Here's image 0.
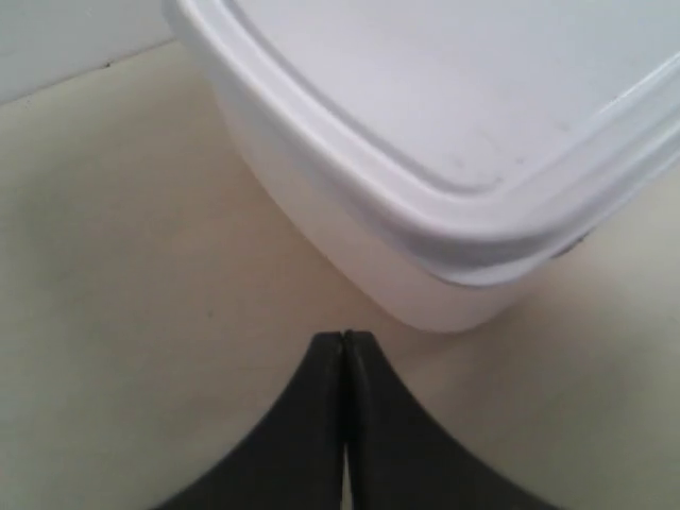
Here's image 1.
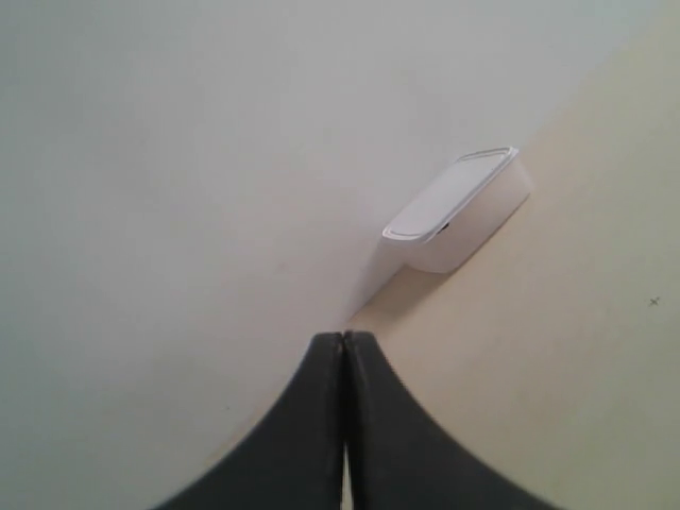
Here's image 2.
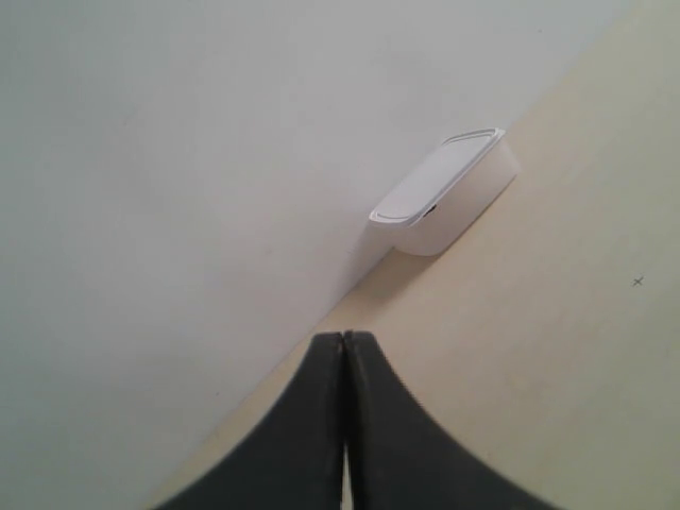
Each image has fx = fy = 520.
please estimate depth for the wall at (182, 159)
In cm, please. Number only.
63.7
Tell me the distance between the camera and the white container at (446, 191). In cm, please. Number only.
62.2
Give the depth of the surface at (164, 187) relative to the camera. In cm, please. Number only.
63.4
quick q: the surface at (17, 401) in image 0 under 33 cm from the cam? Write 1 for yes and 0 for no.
1
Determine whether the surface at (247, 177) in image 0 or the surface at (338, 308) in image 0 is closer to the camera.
surface at (338, 308) in image 0
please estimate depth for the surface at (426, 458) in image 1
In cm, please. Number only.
6.9
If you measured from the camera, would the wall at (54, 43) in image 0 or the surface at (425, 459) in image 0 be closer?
surface at (425, 459) in image 0
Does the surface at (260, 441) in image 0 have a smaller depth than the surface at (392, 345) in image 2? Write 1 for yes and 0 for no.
1
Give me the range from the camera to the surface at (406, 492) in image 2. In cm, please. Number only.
6.1
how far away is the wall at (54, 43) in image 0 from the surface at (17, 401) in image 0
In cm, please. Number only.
14.2
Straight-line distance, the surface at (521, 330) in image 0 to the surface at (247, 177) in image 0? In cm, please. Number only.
11.0
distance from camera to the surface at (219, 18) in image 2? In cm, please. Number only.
62.7
